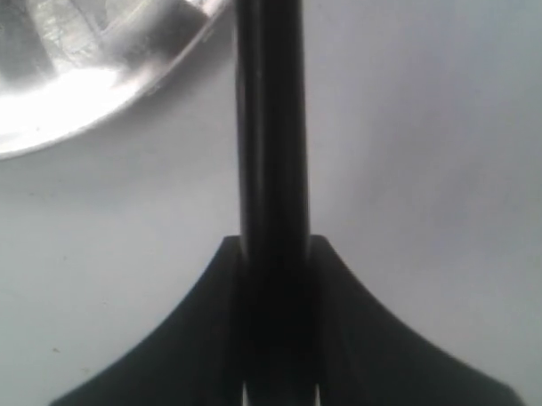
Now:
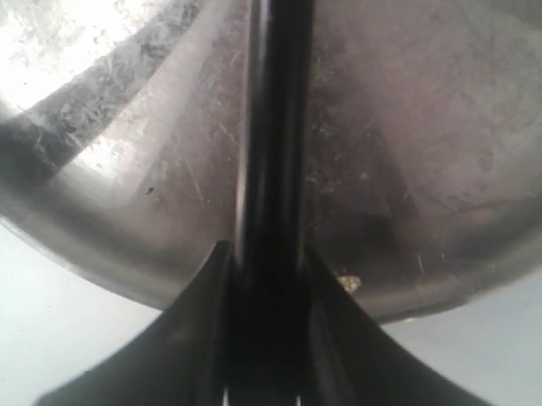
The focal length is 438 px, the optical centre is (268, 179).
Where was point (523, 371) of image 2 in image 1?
[140, 234]
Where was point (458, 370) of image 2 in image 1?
[88, 224]
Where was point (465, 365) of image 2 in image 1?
[94, 221]
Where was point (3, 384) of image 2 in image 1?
out of view
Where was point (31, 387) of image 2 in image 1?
out of view
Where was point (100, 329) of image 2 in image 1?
out of view
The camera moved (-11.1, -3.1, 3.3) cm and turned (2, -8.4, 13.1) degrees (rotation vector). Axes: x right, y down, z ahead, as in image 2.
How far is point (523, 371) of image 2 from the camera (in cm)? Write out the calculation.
Match in image 1: (140, 234)
Lens distortion: small
Without the rotation = (140, 234) rotated by (-2, 8.4, -13.1) degrees = (223, 267)
Disparity in x = 223 - 523 = -300 px
Pixels from centre = 223 - 268 = -45 px
Depth = (focal length * move right - pixels from centre * move ahead) / disparity = (438 * (-11.1) - (-45) * 3.3) / (-300) = (-4861.8 - (-148.5)) / (-300) = -4713.3 / (-300) = 15.7 cm
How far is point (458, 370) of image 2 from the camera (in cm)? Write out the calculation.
Match in image 1: (88, 224)
Lens distortion: small
Without the rotation = (88, 224) rotated by (-2, 8.4, -13.1) degrees = (174, 268)
Disparity in x = 174 - 458 = -284 px
Pixels from centre = 174 - 268 = -94 px
Depth = (focal length * move right - pixels from centre * move ahead) / disparity = (438 * (-11.1) - (-94) * 3.3) / (-284) = (-4861.8 - (-310.2)) / (-284) = -4551.6 / (-284) = 16.0 cm
